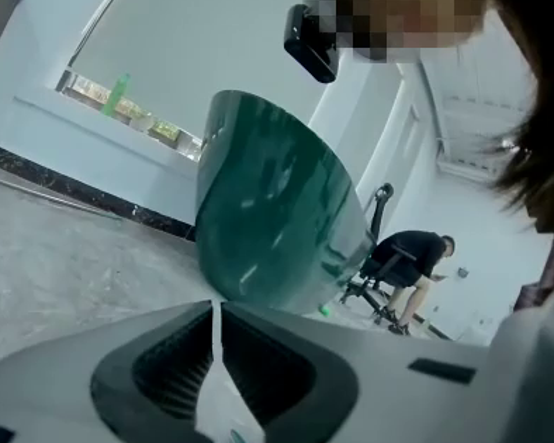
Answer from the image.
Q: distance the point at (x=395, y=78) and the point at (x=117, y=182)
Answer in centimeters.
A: 296.8 centimeters
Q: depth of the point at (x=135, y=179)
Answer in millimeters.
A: 876 millimeters
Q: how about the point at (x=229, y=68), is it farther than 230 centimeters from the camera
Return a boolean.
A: false
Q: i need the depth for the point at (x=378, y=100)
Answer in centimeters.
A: 206.9 centimeters
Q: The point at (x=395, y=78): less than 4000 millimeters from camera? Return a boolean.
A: true
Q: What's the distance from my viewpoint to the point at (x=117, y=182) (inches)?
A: 32.4 inches
